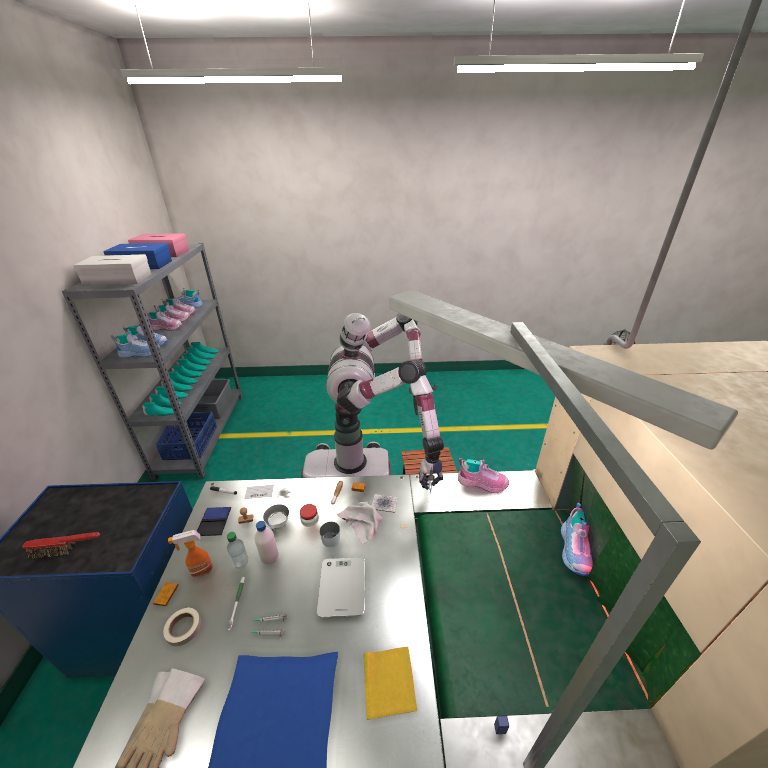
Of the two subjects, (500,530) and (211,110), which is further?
(211,110)

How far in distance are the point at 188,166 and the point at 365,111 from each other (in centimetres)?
149.4

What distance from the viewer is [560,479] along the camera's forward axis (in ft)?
5.477

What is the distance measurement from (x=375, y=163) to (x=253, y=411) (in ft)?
8.008

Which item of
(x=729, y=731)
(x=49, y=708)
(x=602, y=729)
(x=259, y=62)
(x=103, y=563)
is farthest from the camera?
(x=259, y=62)

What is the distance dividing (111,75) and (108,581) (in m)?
3.202

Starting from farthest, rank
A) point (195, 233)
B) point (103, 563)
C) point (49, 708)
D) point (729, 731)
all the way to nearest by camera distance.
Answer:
point (195, 233)
point (49, 708)
point (103, 563)
point (729, 731)

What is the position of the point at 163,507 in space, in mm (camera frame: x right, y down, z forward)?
(-978, 548, 1729)

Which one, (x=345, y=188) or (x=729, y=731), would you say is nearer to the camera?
(x=729, y=731)

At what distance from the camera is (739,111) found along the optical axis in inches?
121.73

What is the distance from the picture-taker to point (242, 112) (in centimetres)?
298.7

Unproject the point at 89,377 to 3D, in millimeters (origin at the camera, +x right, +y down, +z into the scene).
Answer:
(-1799, -40, 2380)

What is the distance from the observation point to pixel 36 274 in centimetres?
202.5

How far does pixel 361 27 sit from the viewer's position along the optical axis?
2.542 meters

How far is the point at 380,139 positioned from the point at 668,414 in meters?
3.156

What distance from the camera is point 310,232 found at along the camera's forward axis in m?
3.477

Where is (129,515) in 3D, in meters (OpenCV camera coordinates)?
(-1.107, 0.572, 1.695)

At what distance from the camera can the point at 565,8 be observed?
2.204 metres

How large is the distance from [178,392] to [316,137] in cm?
226.4

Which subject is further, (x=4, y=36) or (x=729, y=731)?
(x=4, y=36)

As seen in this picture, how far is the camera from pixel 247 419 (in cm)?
361.9

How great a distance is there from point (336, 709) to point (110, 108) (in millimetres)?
3632

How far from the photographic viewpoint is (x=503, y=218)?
346.7 centimetres
